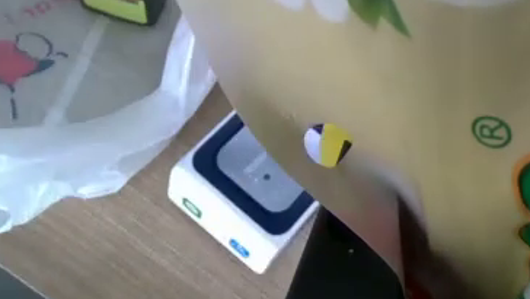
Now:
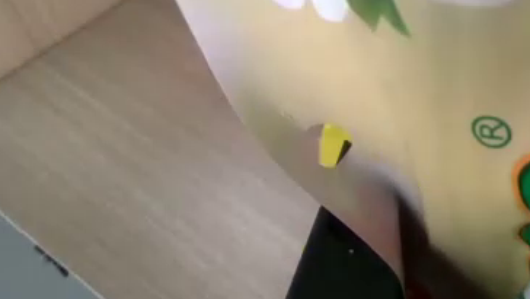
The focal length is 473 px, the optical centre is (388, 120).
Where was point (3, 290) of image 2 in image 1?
out of view
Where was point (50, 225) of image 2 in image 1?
out of view
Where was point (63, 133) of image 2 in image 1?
out of view
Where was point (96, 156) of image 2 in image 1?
out of view
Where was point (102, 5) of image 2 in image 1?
out of view
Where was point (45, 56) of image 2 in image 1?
out of view
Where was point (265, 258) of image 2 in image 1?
out of view
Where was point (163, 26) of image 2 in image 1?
out of view
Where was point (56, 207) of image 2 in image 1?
out of view
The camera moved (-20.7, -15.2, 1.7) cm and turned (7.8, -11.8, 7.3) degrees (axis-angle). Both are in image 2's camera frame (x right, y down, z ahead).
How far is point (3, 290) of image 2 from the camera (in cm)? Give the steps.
Same point in image 1: out of view, so can't triangulate
Estimated depth: about 99.1 cm
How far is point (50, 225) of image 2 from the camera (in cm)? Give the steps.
Same point in image 1: out of view, so can't triangulate
Estimated depth: about 41.3 cm
